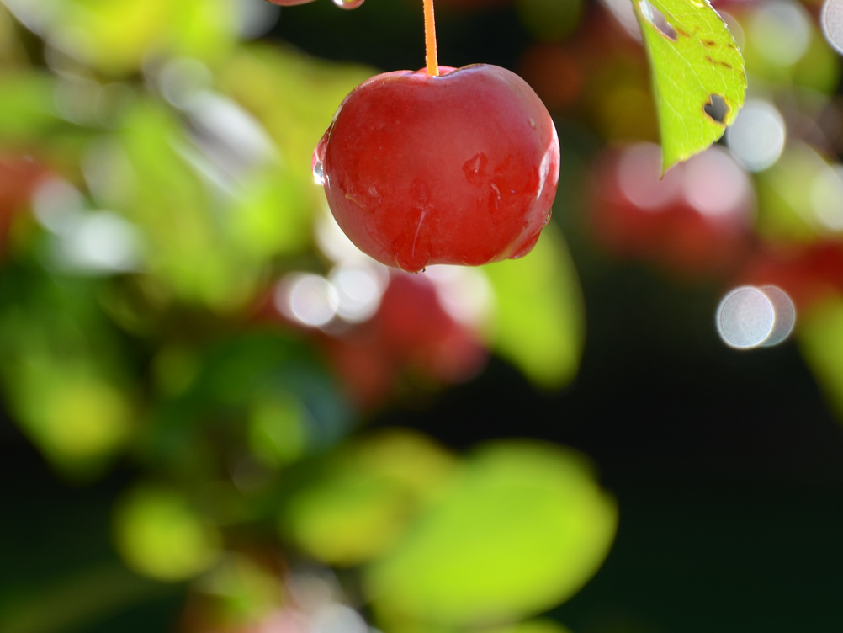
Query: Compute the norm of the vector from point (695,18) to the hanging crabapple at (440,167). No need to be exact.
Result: Best guess: 3 centimeters.
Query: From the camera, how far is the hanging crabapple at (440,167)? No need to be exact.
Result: The depth is 17 centimeters.
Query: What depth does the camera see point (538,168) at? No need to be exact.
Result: It's 17 centimeters away.
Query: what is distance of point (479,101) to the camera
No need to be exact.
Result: It's roughly 17 centimeters from the lens.
